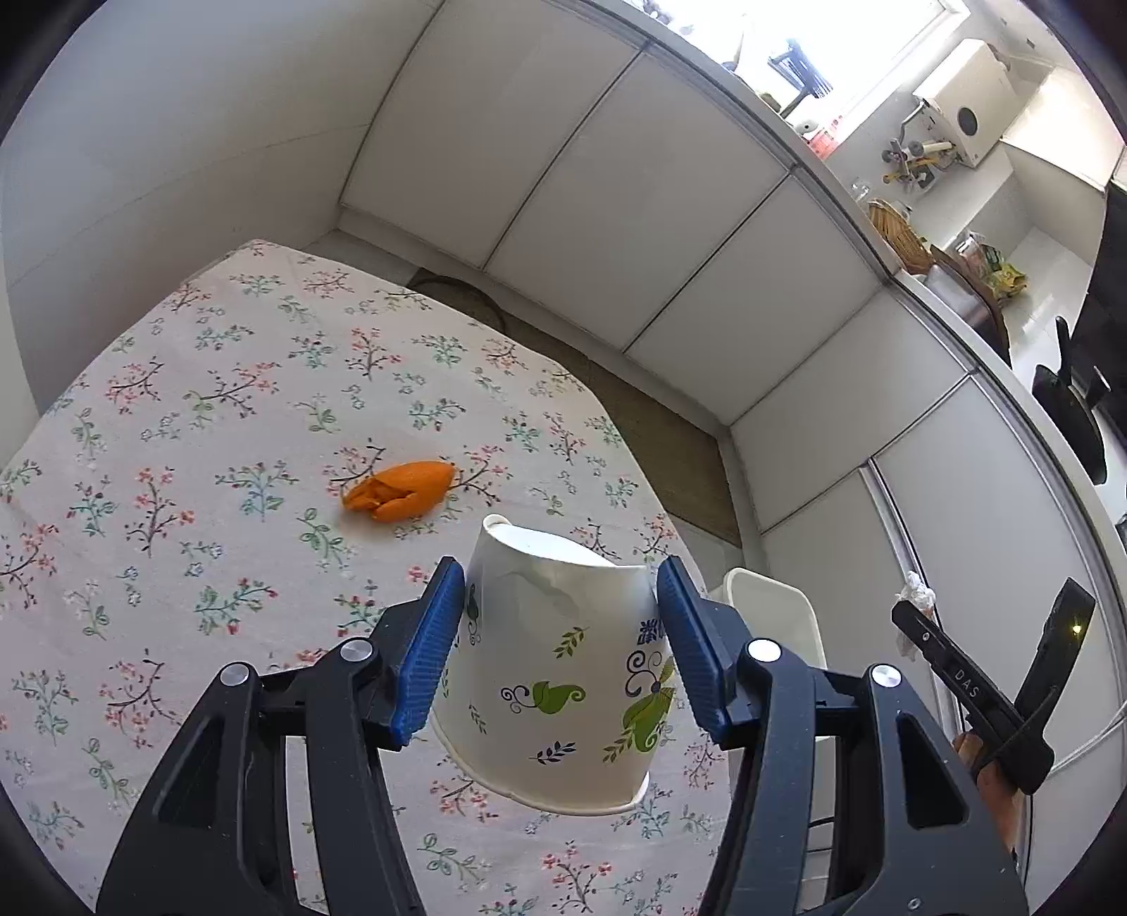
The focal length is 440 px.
If a radar at the camera scanned the scene, which of the white paper cup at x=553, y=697 or the orange peel would give the longer echo delay?
Answer: the orange peel
Suppose the image is rotated 180 degrees. Which of the orange peel or the white paper cup would end up nearer the top edge?
Answer: the white paper cup
By the rule that equal-sized things look smaller with distance, which of two equal-sized objects at these positions would seem smallest, the white paper cup or the orange peel?
Answer: the orange peel
If the photo is revealed on screen with a downward wipe, which of the orange peel or the white paper cup shows up first?
Answer: the orange peel
